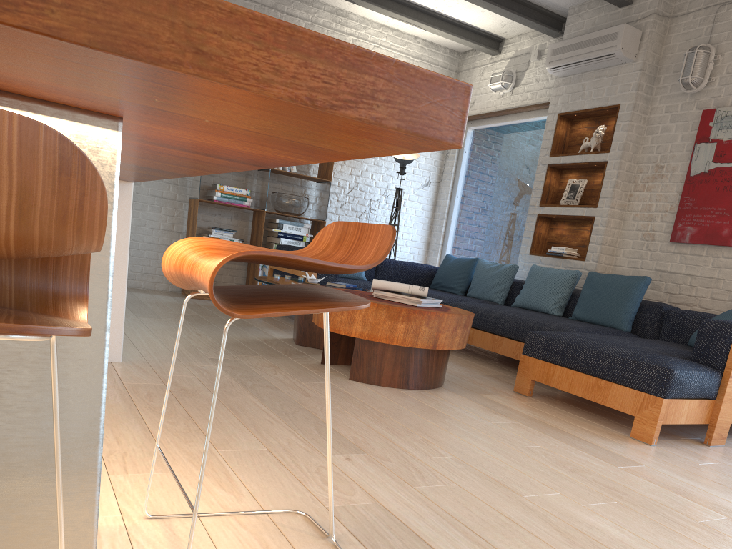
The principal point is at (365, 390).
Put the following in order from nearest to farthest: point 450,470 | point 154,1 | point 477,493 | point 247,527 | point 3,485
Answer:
point 154,1 → point 3,485 → point 247,527 → point 477,493 → point 450,470

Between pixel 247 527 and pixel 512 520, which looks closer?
pixel 247 527

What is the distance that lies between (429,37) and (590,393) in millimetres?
5201

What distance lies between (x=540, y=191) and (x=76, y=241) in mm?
5807

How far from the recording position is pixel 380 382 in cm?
340

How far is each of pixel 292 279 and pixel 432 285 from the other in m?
2.15

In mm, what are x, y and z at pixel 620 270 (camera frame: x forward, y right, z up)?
(5181, 2113, 999)

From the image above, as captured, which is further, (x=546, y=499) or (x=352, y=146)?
(x=546, y=499)

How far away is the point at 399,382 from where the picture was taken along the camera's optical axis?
134 inches

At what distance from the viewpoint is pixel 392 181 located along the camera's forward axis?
7.13 meters

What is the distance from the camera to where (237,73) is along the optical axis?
2.00ft

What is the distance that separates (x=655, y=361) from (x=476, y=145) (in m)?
4.72

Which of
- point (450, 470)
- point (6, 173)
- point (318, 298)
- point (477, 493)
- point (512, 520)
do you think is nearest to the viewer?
point (6, 173)

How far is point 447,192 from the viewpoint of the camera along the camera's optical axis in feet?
23.9

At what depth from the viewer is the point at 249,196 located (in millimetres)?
6073

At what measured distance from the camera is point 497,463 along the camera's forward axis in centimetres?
237

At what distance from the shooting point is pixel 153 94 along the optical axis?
0.71m

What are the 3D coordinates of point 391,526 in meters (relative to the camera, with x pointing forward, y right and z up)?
(1.68, 0.07, -0.37)

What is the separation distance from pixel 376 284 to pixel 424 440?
1.32 m

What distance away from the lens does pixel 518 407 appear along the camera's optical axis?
3.41 metres

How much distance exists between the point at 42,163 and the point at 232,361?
3046 mm

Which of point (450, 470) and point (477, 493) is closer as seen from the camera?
point (477, 493)

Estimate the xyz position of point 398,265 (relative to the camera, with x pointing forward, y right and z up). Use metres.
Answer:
(6.30, 0.33, 1.26)
